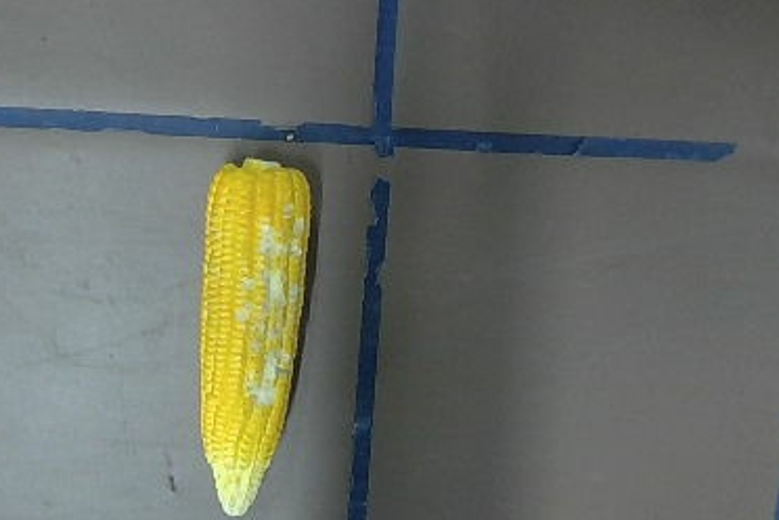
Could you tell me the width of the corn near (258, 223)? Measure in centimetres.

Around 4.6cm, I'd say.

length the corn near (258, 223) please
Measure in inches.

Probably 7.2in.

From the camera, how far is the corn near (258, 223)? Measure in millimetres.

Approximately 461mm.

